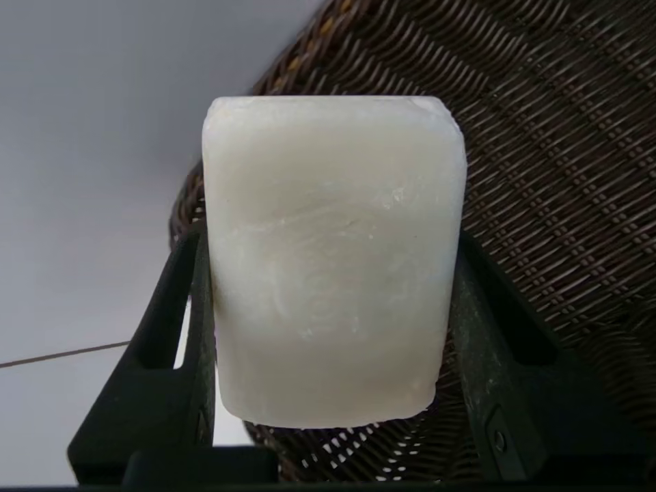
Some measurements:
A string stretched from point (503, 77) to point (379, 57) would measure 74 mm.
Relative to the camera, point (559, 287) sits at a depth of 216 mm.
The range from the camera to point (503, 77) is 230 mm.
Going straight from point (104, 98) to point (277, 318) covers 142 mm.
